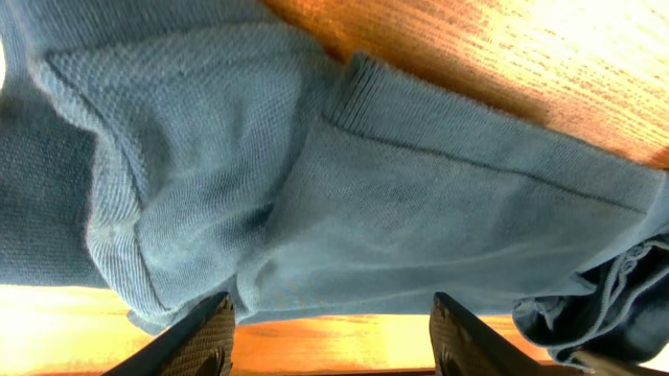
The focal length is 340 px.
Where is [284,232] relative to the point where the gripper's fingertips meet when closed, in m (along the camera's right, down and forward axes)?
(-0.022, -0.014, 0.058)

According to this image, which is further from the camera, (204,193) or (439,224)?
(439,224)

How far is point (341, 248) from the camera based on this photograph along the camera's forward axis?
170 mm

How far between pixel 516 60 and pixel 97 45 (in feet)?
0.507

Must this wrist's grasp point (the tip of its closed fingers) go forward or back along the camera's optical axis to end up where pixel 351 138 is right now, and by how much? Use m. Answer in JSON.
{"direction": "forward", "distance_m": 0.036}

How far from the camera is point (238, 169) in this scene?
132 mm

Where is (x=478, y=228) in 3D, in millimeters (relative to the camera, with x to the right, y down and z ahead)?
(77, 21, 182)

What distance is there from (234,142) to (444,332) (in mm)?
91

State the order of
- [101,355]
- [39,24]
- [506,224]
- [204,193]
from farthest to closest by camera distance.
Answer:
1. [101,355]
2. [506,224]
3. [204,193]
4. [39,24]

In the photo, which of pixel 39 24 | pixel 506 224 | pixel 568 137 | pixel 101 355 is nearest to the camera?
pixel 39 24

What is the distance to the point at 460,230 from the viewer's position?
0.181 m

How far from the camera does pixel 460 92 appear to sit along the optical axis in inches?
5.88

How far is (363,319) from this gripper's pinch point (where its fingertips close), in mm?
200

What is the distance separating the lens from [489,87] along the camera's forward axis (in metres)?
0.150

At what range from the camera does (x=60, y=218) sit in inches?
5.38

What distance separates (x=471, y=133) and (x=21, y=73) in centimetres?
16.4

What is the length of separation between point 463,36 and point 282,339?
255mm

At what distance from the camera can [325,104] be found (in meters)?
0.126

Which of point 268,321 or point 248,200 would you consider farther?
point 268,321

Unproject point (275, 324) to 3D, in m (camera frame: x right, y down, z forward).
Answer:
(-0.046, 0.104, 0.260)

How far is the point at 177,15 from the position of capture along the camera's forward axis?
104 millimetres

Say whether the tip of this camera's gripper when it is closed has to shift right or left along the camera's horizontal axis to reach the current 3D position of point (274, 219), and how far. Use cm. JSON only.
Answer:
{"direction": "left", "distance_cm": 2.7}

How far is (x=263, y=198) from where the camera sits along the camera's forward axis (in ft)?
0.480

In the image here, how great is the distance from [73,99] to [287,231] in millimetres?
90

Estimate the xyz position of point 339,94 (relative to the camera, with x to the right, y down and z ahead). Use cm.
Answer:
(0.1, -3.4, 12.3)

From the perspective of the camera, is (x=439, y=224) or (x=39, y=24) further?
(x=439, y=224)

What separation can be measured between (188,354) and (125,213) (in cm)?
7.0
